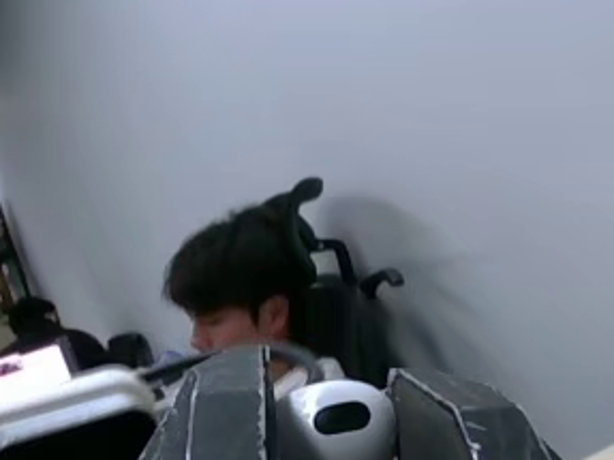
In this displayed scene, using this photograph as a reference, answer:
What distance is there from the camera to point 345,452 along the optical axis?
9.6 centimetres

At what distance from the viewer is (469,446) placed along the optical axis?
0.238 feet

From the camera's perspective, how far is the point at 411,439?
93 millimetres

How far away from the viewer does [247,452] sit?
69mm

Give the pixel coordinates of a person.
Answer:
(240,283)
